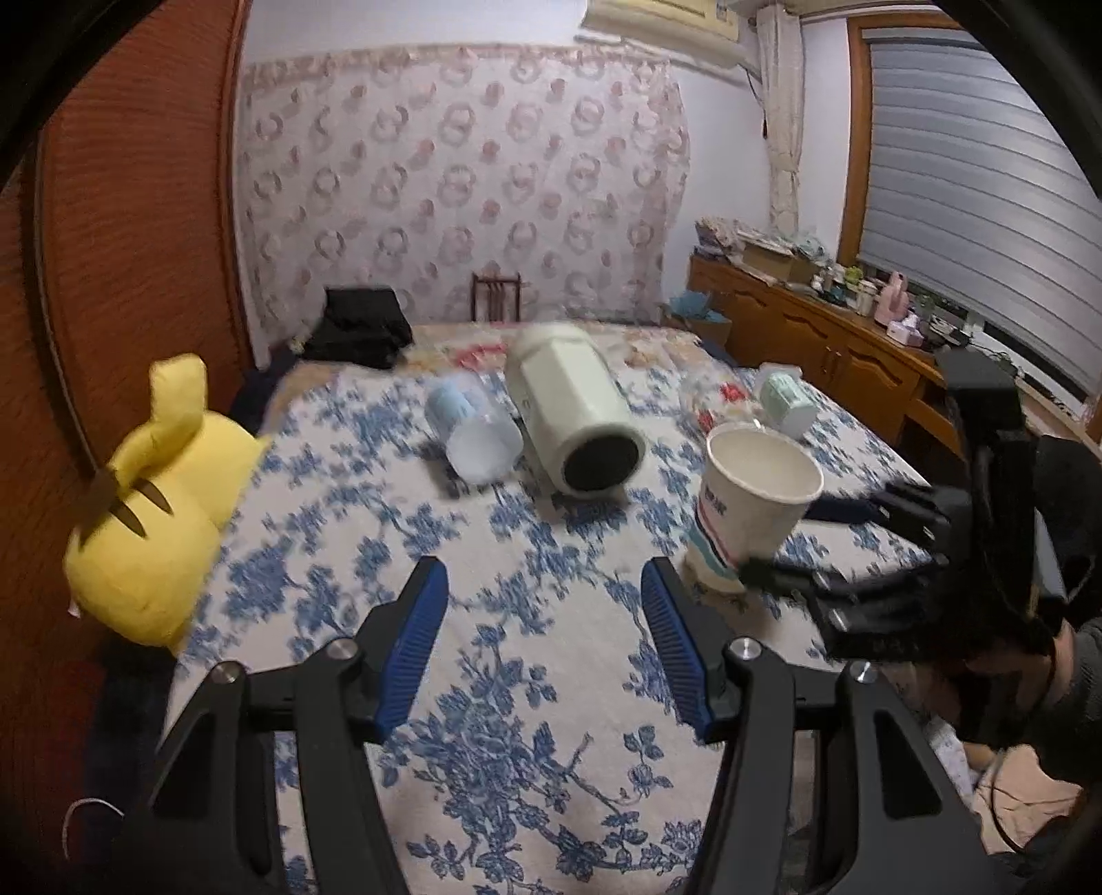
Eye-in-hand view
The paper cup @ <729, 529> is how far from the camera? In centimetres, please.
20.5 cm
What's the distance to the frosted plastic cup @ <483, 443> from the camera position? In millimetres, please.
291 mm
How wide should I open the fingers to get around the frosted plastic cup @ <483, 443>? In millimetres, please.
51 mm
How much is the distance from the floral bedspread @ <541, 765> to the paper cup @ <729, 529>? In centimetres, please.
14.8 cm
